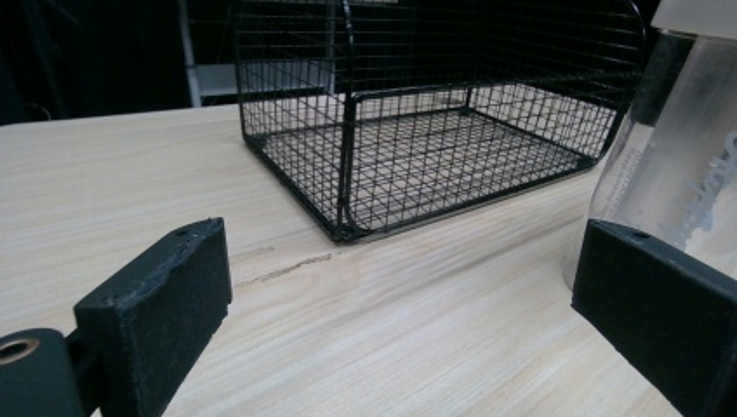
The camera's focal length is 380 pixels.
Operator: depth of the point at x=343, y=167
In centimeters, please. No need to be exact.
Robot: Close to 22 cm.
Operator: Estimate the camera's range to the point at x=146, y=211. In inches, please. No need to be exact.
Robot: 11 in, roughly.
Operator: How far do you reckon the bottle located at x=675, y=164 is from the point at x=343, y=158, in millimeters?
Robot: Just about 158 mm.
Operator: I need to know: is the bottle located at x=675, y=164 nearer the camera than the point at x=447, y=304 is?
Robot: yes
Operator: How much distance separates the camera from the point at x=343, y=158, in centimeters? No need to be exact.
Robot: Roughly 21 cm from the viewpoint.
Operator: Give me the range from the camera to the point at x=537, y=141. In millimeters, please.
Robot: Looks like 459 mm.
